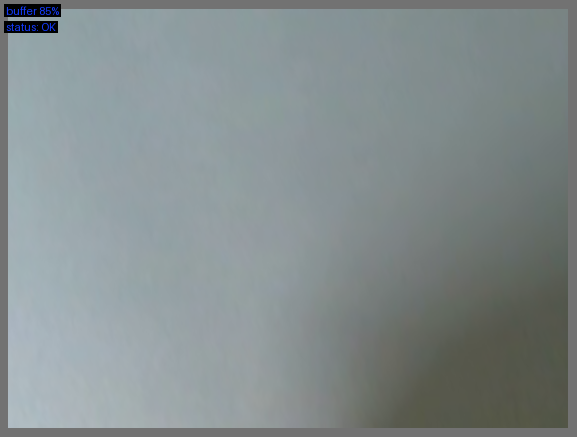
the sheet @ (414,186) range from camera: 0.076 m.
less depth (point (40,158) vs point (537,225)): Point (537,225).
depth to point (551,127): 0.069 m.
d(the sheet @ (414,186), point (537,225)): 0.013 m.
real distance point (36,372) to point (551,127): 0.078 m.
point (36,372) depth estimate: 0.109 m.
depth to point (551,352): 0.072 m.
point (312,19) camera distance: 0.079 m.
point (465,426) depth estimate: 0.078 m.
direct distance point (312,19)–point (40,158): 0.043 m.
